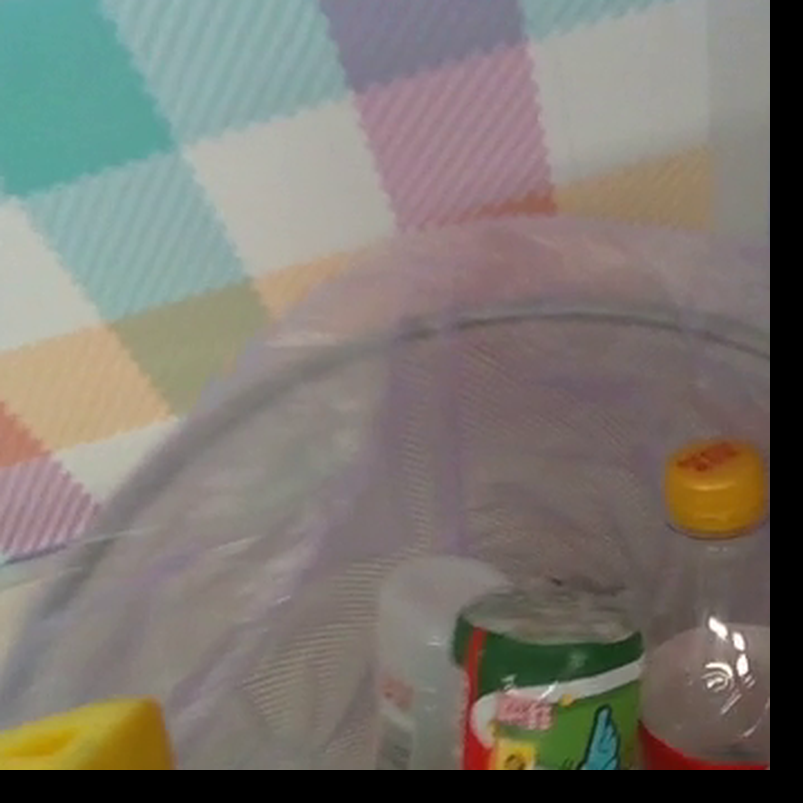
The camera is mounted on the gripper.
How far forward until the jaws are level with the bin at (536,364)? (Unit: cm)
19.0
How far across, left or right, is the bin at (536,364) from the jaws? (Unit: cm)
2.2 to the right
